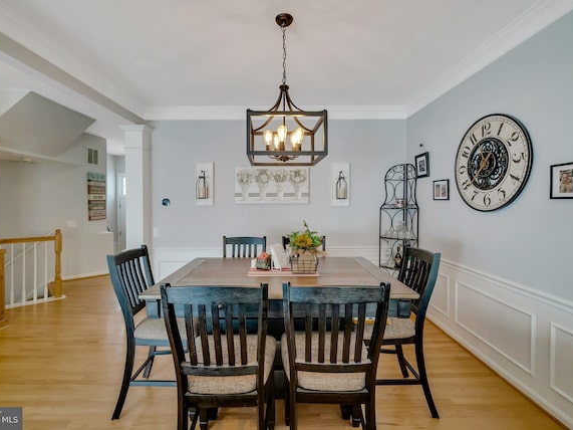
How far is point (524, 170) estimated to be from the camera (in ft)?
7.02

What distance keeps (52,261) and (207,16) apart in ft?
15.9

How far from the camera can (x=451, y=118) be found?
3045 millimetres

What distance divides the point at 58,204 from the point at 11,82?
7.78ft

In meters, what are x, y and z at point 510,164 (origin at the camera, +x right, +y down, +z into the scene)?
(1.72, -0.39, 2.27)

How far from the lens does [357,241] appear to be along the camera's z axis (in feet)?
13.2

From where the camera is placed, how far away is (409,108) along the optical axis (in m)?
3.83

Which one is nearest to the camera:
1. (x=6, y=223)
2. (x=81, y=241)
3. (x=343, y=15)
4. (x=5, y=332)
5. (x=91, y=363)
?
(x=343, y=15)

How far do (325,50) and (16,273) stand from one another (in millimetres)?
5613

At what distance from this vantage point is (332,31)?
7.10 ft

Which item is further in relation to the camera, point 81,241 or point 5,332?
point 81,241

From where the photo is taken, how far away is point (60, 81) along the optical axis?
2.37 meters

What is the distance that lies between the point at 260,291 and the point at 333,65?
2321mm

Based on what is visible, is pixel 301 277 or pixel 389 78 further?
pixel 389 78

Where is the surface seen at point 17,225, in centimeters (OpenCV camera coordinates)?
(-440, 17, 443)

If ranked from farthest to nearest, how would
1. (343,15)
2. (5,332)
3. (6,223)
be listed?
(6,223) > (5,332) > (343,15)

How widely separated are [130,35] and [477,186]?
3174 mm

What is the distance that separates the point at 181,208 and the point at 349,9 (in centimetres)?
303

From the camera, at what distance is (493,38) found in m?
2.34

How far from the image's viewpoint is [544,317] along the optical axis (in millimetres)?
1998

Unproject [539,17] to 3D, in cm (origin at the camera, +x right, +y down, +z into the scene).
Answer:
(172, -135, 202)

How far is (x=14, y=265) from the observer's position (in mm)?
4338
